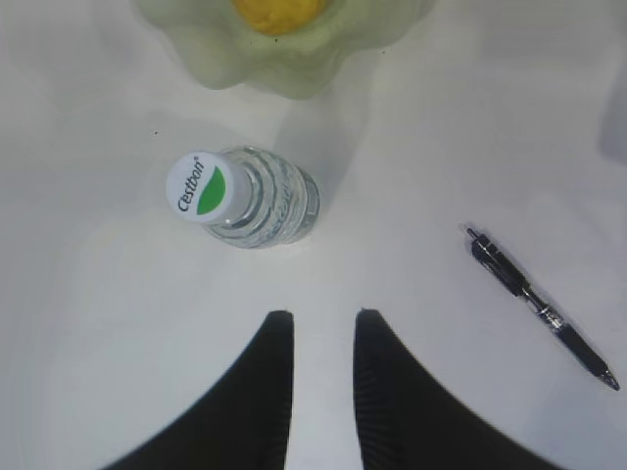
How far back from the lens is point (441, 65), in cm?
36.2 cm.
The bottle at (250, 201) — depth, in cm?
Looks like 22.1 cm.
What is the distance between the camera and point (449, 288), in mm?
About 360 mm from the camera.
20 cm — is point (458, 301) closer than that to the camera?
Nope
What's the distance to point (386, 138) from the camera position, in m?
I'd estimate 0.369 m.
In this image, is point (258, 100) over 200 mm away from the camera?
Yep
